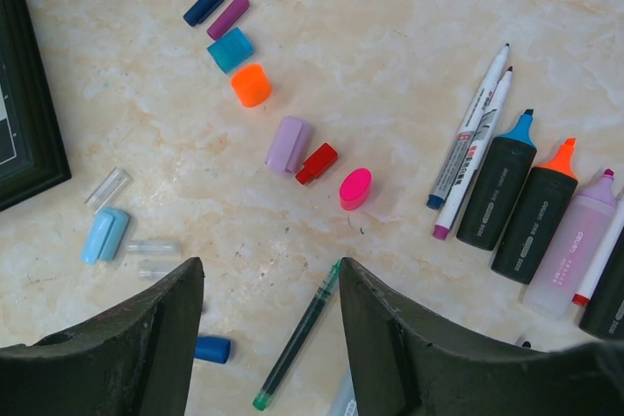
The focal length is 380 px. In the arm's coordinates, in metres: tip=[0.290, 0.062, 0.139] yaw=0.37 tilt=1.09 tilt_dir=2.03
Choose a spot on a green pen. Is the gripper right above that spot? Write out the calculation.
Green pen: pixel (326, 287)
Spot straight below the gripper: (305, 278)
Gap right in the picture ≈ 0.016 m
Gap up in the picture ≈ -0.006 m
Picture right, in the arm's axes = (cos(yaw), sin(yaw)) = (cos(0.37), sin(0.37)) = (0.932, 0.362)
Picture up, in the arm's axes = (-sin(yaw), cos(yaw)) = (-0.362, 0.932)
Move = gap right × picture right + gap up × picture up = 0.016 × (0.932, 0.362) + (-0.006) × (-0.362, 0.932) = (0.017, 0.000) m
New position = tip + move = (0.290, 0.062) + (0.017, 0.000) = (0.307, 0.062) m
Length of the move = √(0.017² + 0.000²) = 0.017 m
Lined up (within 0.02 m)? 0.017 < 0.02, so yes
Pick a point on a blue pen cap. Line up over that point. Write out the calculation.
Blue pen cap: pixel (231, 48)
Spot straight below the gripper: (305, 278)
Gap right in the picture ≈ -0.054 m
Gap up in the picture ≈ 0.181 m
Picture right, in the arm's axes = (cos(yaw), sin(yaw)) = (cos(0.37), sin(0.37)) = (0.932, 0.362)
Picture up, in the arm's axes = (-sin(yaw), cos(yaw)) = (-0.362, 0.932)
Move = gap right × picture right + gap up × picture up = -0.054 × (0.932, 0.362) + 0.181 × (-0.362, 0.932) = (-0.116, 0.149) m
New position = tip + move = (0.290, 0.062) + (-0.116, 0.149) = (0.174, 0.211) m
Length of the move = √((-0.116)² + 0.149²) = 0.189 m
Lined up already (within 0.02 m)? 0.189 ≥ 0.02, so no
